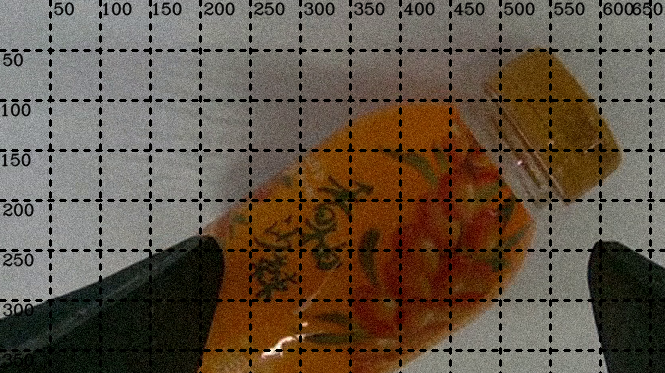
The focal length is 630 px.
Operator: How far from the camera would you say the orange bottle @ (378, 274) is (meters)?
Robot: I'd say 0.141m.
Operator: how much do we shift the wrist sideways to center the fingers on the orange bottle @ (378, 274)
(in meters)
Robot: 0.005m left or so.
